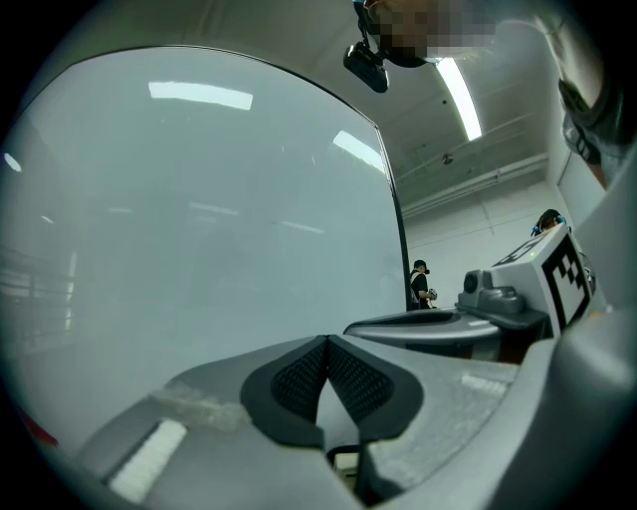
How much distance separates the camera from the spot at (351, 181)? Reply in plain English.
The depth is 297 millimetres.

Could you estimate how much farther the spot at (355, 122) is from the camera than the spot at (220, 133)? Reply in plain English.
Something like 182 millimetres.

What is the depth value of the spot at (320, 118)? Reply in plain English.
Its depth is about 277 millimetres.

